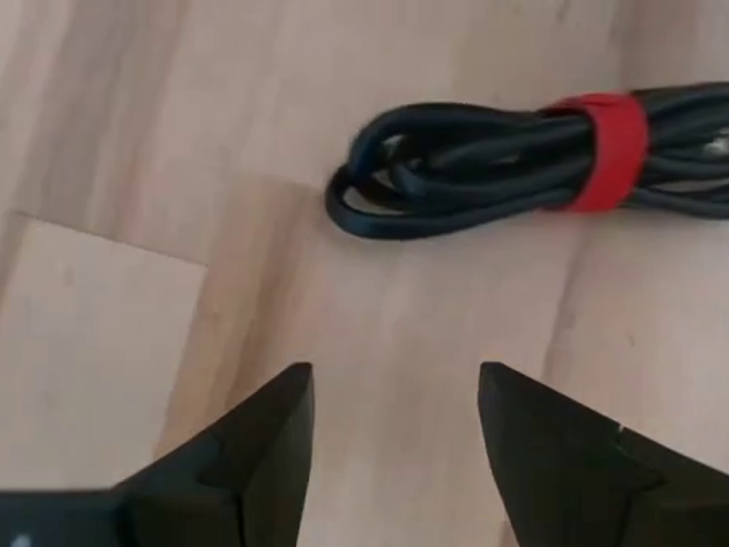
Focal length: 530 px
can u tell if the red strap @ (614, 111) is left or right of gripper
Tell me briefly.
The red strap? right.

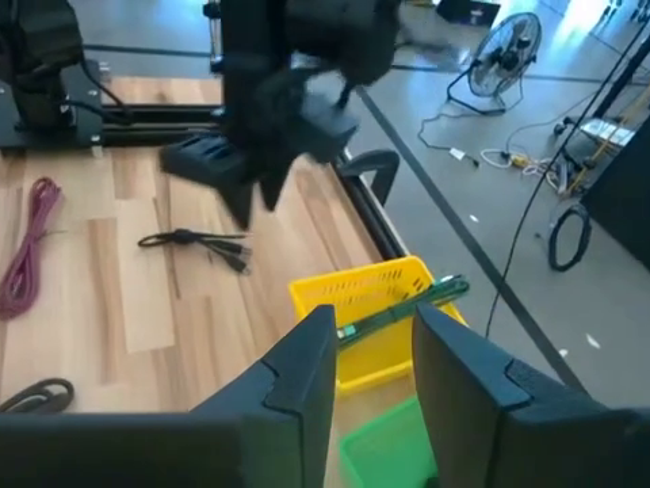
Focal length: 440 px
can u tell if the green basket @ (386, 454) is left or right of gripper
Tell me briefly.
The green basket @ (386, 454)? right.

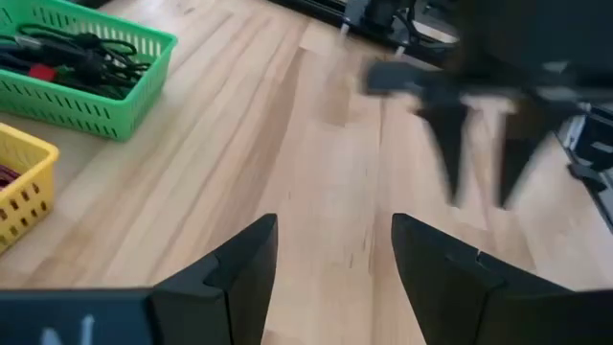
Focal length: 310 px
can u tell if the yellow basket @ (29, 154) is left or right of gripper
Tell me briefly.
The yellow basket @ (29, 154)? left.

